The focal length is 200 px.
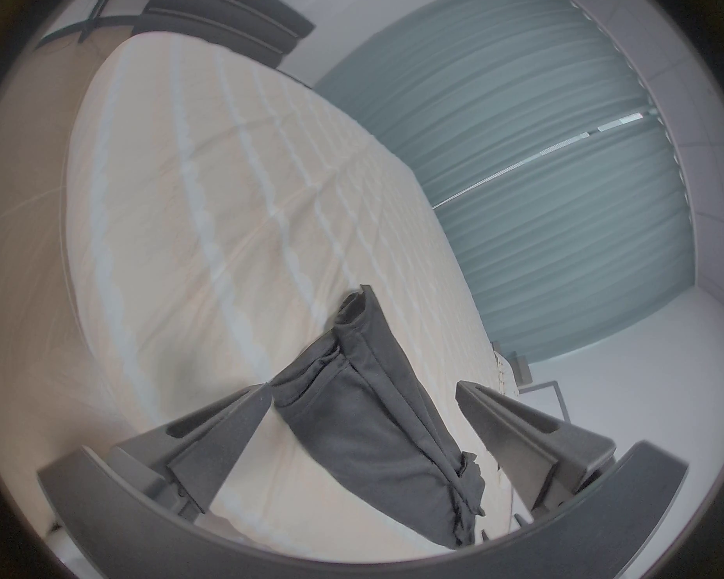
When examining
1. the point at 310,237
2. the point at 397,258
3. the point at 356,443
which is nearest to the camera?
the point at 356,443

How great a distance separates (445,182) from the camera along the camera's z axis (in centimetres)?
134.1

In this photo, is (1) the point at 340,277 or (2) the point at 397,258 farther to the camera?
(2) the point at 397,258

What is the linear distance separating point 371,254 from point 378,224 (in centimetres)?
9.7

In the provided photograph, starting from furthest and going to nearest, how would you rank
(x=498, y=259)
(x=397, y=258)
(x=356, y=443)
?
1. (x=498, y=259)
2. (x=397, y=258)
3. (x=356, y=443)

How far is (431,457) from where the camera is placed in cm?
22.0

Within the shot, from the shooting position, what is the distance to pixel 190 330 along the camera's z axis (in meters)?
0.10

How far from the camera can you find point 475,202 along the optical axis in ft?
4.28

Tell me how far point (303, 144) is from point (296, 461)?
15.29 inches

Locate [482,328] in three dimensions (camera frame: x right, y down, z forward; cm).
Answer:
(78.2, 25.3, 119.1)

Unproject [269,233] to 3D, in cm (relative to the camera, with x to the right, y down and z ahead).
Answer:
(-8.5, -5.1, 17.2)

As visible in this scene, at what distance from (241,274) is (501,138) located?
1.76m

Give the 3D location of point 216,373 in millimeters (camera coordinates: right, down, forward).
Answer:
(-91, 53, 104)

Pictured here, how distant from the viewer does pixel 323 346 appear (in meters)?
0.17

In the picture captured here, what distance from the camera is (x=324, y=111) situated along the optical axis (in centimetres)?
39.8

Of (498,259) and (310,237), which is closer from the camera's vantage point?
(310,237)

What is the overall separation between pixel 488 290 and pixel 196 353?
5.934 feet

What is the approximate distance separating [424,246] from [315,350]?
21.65 inches

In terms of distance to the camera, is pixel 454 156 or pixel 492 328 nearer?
pixel 454 156

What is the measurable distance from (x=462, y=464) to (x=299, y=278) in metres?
0.46

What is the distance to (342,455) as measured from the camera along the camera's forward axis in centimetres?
13.9

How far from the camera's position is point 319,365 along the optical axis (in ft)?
0.51

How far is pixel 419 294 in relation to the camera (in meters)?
0.42
